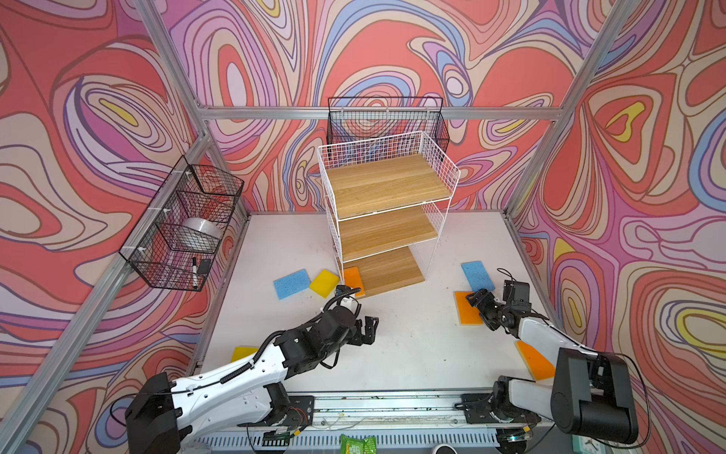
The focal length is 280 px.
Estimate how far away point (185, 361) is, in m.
0.846
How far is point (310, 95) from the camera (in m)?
0.908
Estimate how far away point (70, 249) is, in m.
0.525
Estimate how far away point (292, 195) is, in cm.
120.6
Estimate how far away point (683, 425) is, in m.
0.589
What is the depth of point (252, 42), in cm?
79.1
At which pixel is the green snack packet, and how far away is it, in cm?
(368, 445), 68.8 cm
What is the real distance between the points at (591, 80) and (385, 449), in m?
1.200
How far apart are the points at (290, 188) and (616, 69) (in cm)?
111.6
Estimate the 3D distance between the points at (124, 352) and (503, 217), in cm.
138.5
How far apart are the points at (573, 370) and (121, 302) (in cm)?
91.9
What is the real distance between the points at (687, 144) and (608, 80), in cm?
30.9
